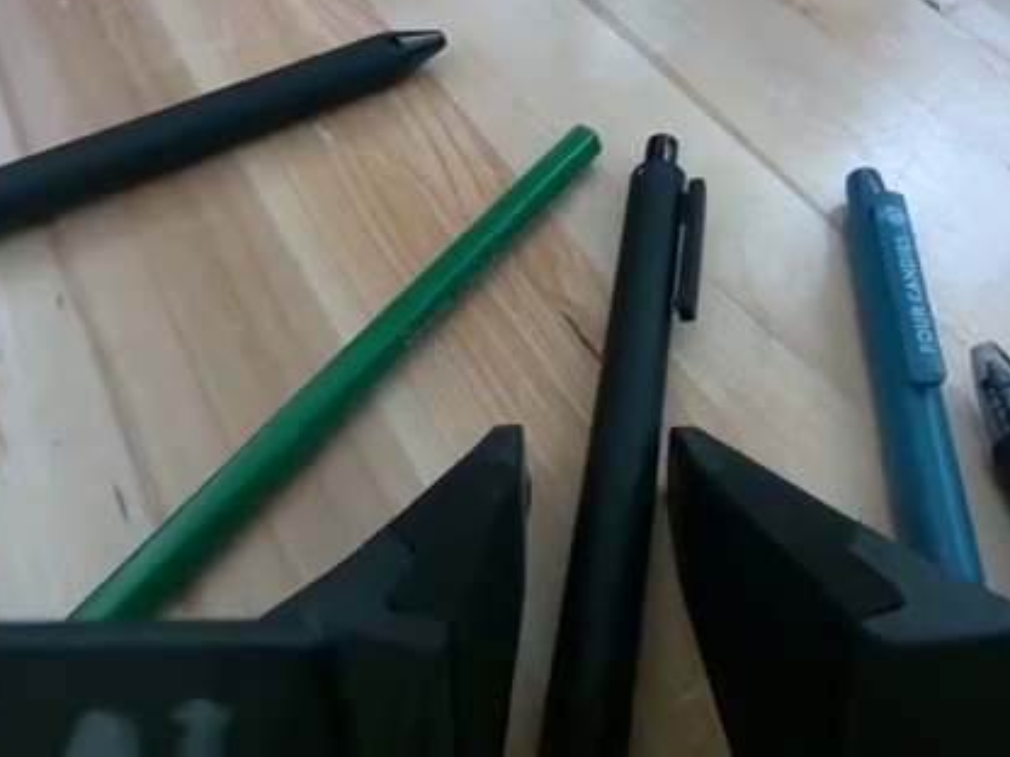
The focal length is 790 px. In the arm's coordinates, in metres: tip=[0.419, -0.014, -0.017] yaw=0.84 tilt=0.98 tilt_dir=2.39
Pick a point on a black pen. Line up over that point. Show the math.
Black pen: at (622, 403)
Where the gripper would land: (592, 464)
Gap right in the picture ~ 0.005 m
Gap up in the picture ~ 0.008 m
Picture right, in the arm's axes = (cos(yaw), sin(yaw)) = (cos(0.84), sin(0.84)) = (0.667, 0.745)
Picture up, in the arm's axes = (-sin(yaw), cos(yaw)) = (-0.745, 0.667)
Move = gap right * picture right + gap up * picture up = 0.005 * (0.667, 0.745) + 0.008 * (-0.745, 0.667) = (-0.003, 0.009) m
Goal = tip + move = (0.419, -0.014) + (-0.003, 0.009) = (0.416, -0.005) m
Length of the move = sqrt((-0.003)**2 + 0.009**2) = 0.009 m
Already lined up (within 0.02 m)? 0.009 < 0.02, so yes
